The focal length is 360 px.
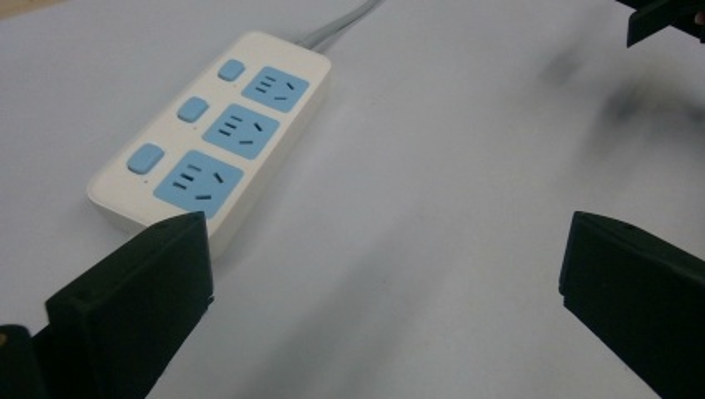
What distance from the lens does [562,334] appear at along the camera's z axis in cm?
20.9

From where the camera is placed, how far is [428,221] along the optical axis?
235 millimetres

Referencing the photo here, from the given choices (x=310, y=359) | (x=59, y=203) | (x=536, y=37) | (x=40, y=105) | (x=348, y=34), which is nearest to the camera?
(x=310, y=359)

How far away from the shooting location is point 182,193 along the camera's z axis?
7.21 inches

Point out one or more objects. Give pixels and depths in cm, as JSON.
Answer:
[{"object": "strip", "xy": [216, 137], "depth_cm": 20.6}]

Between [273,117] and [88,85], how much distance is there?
5.57 inches

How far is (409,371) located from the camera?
0.18 meters

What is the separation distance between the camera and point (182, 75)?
0.880 feet

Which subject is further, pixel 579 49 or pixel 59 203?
pixel 579 49

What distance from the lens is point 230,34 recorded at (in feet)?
0.99

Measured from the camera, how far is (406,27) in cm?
34.9

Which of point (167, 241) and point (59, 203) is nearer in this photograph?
point (167, 241)

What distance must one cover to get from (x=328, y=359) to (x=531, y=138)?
0.23 m

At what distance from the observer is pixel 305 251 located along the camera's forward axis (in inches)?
8.25

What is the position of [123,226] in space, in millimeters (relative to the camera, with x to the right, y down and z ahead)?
(-119, 14, 186)

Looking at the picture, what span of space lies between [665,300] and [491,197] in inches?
7.73

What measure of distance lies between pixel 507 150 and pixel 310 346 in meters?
0.21

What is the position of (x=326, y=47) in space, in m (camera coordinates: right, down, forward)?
(-0.023, -0.133, 0.313)
